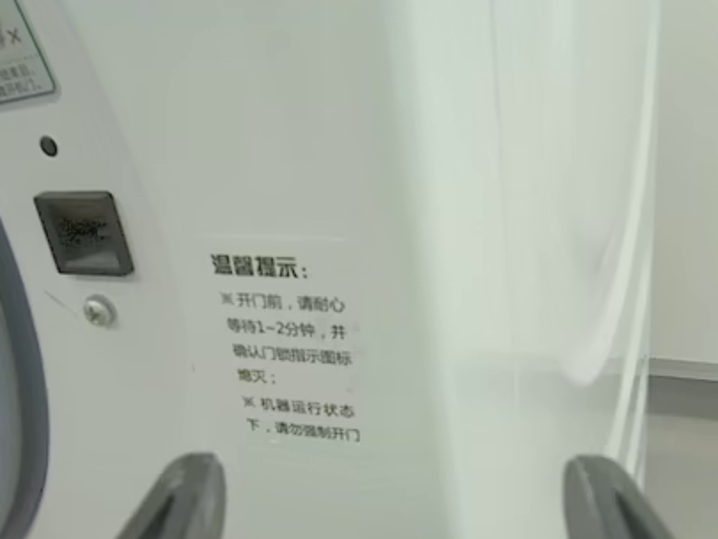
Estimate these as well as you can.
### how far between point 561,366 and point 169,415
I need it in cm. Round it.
I get 14 cm.

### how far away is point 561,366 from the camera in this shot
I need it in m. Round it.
Roughly 0.30 m.

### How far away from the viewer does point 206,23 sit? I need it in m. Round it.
Estimated at 0.17 m.

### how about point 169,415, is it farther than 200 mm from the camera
Yep

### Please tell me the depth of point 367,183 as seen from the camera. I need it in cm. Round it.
I'd say 17 cm.

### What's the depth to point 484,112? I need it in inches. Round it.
Looks like 8 in.

